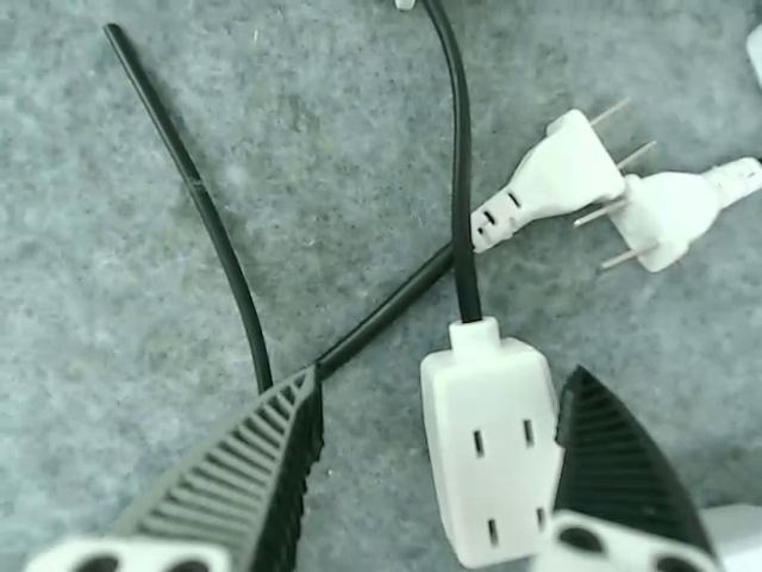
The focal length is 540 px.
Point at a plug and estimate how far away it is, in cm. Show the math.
Position in the image: (664, 209)
Endpoints: (647, 177), (699, 236)
Apparent size = sqrt((699 - 647)^2 + (236 - 177)^2) = 79 px
Actual size ≈ 1.9 cm
Depth = focal length * actual size / apparent size = 540 * 1.9 / 79 = 13.0 cm
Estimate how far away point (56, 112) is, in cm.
13.0
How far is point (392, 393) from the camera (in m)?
0.14
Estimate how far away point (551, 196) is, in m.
0.13
